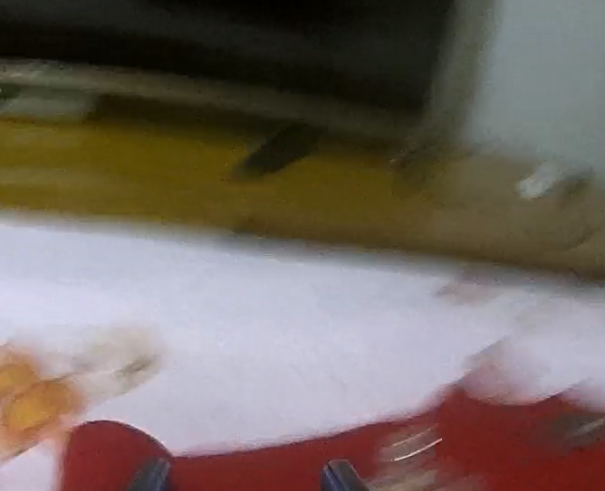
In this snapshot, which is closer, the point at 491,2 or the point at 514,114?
the point at 491,2

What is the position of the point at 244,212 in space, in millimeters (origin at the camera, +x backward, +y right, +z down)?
(-645, -55, -32)

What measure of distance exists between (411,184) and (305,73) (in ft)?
0.620

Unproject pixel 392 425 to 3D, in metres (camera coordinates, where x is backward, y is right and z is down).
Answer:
(-0.242, 0.034, 0.065)

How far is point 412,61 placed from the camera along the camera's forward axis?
2.584 ft

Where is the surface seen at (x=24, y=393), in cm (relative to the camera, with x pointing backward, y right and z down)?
(-20.6, -9.1, 4.8)

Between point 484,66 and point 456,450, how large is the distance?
38.22 inches

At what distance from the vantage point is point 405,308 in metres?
0.336

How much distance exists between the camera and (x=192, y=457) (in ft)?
0.658

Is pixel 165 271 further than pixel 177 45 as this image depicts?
No

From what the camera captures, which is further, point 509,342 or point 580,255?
point 580,255

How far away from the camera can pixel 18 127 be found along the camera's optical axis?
720 mm

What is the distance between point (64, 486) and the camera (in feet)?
0.562

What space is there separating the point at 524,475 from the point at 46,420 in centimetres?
16.8

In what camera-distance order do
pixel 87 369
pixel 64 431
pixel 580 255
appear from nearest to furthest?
pixel 64 431 → pixel 87 369 → pixel 580 255

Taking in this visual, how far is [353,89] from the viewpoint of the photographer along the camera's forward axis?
31.14 inches

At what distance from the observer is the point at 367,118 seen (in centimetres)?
81.2

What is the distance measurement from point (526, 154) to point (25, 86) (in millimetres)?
854

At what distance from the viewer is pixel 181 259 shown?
321 millimetres

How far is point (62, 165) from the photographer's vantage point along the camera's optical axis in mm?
664

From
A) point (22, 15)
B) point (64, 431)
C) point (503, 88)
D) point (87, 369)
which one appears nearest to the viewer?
point (64, 431)

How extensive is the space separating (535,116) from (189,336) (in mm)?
1034

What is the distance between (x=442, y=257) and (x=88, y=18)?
0.458 meters
